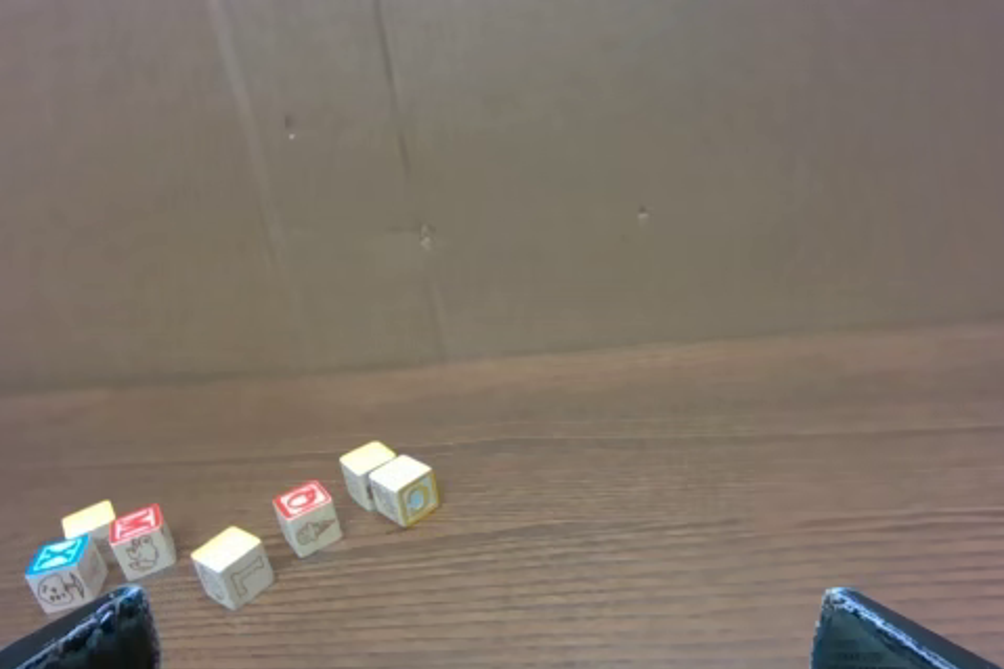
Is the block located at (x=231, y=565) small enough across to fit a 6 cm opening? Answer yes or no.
Yes
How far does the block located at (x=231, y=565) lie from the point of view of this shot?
Maybe 37.6 cm.
